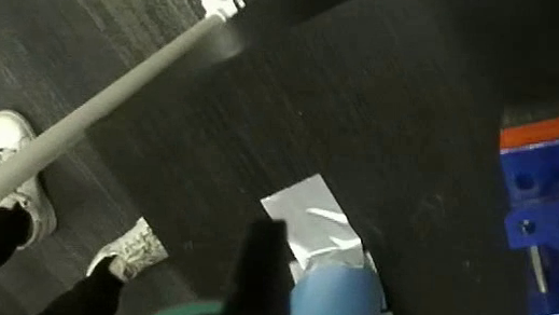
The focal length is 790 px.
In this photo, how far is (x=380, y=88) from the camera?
0.516 m

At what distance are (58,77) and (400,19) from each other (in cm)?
136.5

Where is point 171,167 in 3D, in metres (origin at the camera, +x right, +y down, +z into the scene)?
(-0.079, 0.009, 0.611)

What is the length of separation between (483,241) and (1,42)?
57.58 inches

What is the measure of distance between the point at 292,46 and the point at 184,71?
3.70 inches

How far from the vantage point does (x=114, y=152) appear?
632mm

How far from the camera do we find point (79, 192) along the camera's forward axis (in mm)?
1850

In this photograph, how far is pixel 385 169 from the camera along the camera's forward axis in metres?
0.538

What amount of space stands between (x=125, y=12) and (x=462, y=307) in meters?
1.221

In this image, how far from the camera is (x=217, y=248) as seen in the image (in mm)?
629

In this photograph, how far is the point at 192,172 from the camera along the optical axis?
60.5 centimetres

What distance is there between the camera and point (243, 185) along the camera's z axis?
591 millimetres

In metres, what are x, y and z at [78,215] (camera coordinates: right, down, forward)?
(-0.453, 0.135, 1.877)

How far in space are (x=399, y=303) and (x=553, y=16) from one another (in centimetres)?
24.1

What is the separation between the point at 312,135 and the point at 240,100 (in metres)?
0.056

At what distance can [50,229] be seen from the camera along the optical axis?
1914 mm

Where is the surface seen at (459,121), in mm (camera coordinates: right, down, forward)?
(117, -24, 507)

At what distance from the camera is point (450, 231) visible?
0.541 m
